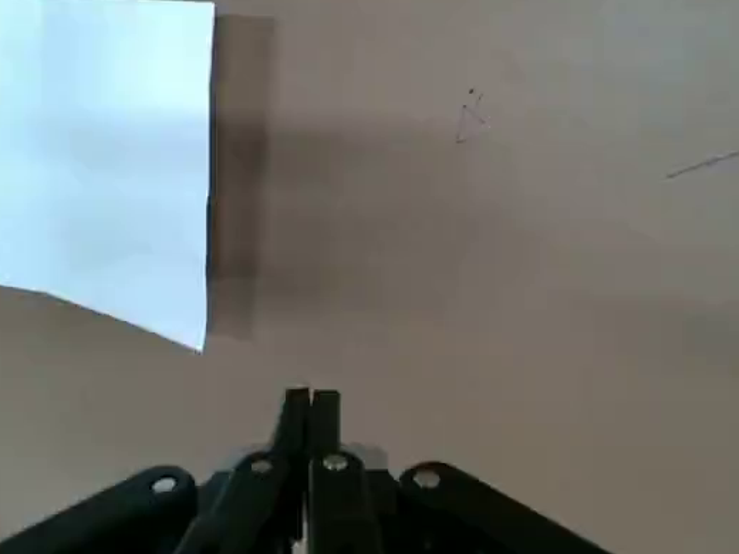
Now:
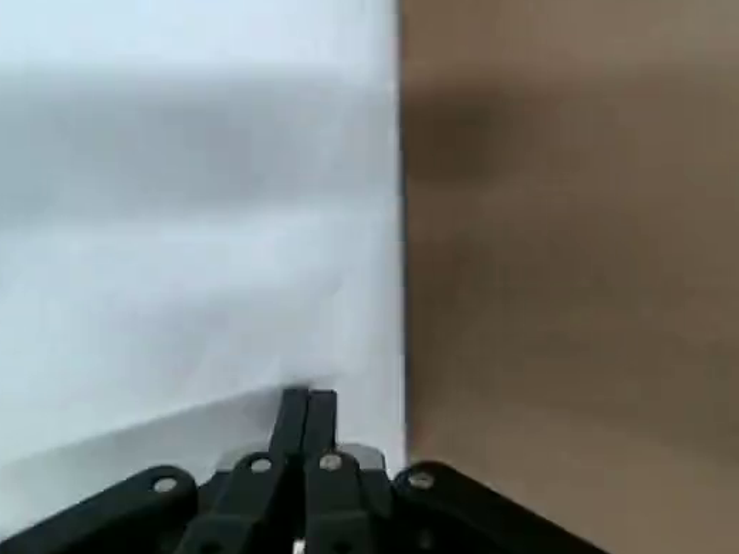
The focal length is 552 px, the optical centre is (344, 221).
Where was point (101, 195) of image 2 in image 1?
out of view
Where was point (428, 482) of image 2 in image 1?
on the gripper
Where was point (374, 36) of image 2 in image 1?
[31, 69]
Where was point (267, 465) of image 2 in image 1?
on the gripper
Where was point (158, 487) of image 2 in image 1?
on the gripper
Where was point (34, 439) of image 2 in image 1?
out of view
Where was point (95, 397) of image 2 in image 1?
out of view
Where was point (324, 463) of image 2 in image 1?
on the gripper
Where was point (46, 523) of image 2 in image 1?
on the gripper
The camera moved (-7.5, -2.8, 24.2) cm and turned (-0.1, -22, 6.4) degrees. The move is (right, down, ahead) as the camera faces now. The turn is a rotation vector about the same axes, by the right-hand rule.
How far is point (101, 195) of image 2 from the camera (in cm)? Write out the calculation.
Same point in image 1: out of view, so can't triangulate
Depth by eye ≈ 13.2 cm
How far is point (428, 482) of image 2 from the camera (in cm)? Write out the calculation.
Same point in image 1: it moves with the camera, so can't triangulate
Depth by eye ≈ 10.0 cm
